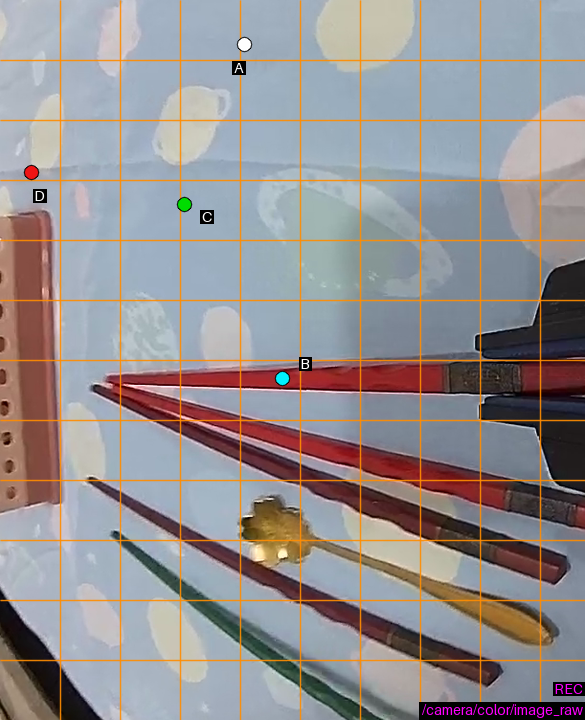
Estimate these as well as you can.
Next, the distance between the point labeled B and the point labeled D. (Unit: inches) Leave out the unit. 9.6
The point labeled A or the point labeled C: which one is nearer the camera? point labeled A
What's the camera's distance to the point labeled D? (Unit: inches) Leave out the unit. 13.1
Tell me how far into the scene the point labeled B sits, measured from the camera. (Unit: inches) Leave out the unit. 7.8
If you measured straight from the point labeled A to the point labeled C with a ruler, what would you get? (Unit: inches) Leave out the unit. 2.7
